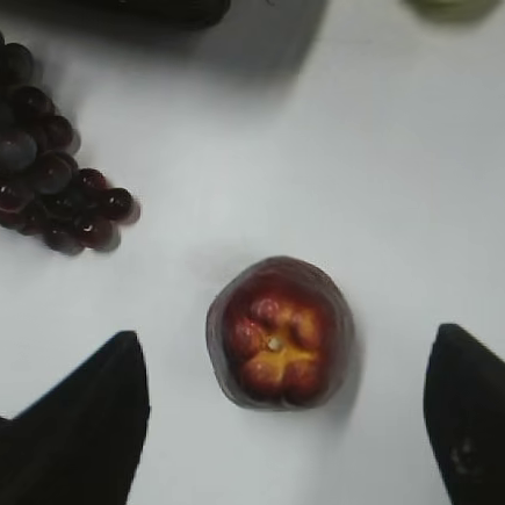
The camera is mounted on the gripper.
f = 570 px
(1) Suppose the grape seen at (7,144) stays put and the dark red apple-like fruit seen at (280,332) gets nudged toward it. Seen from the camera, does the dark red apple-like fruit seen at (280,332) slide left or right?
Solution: left
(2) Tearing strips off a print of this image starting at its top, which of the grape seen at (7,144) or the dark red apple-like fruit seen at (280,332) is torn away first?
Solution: the grape
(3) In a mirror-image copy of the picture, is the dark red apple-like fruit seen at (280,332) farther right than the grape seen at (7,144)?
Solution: no
